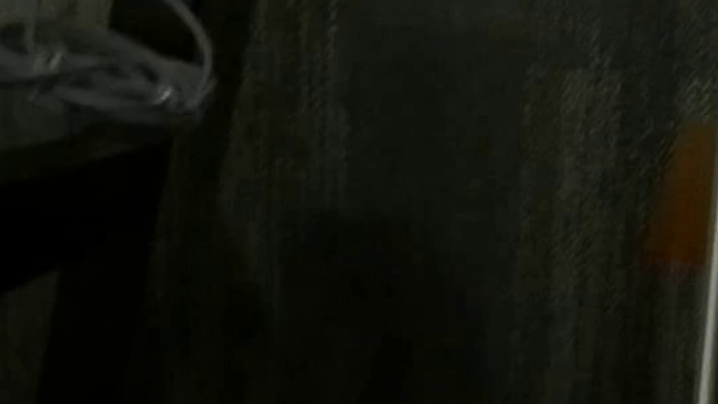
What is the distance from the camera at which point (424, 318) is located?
2.974 ft

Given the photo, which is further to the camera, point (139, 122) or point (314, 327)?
point (314, 327)

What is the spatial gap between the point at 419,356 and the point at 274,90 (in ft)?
0.92

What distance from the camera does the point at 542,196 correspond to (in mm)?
866

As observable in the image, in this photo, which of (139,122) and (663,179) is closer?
(139,122)

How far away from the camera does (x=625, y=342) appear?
2.890 feet

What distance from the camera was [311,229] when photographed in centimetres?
90.5

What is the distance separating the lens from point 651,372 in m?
0.88

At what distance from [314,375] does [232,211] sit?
174 millimetres

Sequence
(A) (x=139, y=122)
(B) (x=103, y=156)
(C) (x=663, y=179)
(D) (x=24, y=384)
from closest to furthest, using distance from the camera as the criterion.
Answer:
(A) (x=139, y=122)
(B) (x=103, y=156)
(C) (x=663, y=179)
(D) (x=24, y=384)

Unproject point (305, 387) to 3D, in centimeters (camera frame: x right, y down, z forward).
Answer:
(-5.0, 17.7, 93.7)

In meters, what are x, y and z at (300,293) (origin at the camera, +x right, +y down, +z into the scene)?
(-0.053, 0.086, 0.919)

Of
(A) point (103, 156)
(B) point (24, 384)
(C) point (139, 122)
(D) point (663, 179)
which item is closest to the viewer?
(C) point (139, 122)

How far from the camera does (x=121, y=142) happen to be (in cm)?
79.1

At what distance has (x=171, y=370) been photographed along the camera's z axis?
95.1 centimetres

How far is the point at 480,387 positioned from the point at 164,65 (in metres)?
0.47

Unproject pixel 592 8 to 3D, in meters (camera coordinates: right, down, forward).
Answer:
(0.202, -0.168, 0.828)

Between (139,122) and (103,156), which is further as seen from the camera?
(103,156)

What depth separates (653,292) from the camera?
0.87m

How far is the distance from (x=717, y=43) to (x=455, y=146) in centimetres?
24.6

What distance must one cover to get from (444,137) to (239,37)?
20.0 cm

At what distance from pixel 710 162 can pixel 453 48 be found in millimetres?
249

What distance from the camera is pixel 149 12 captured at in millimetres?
772
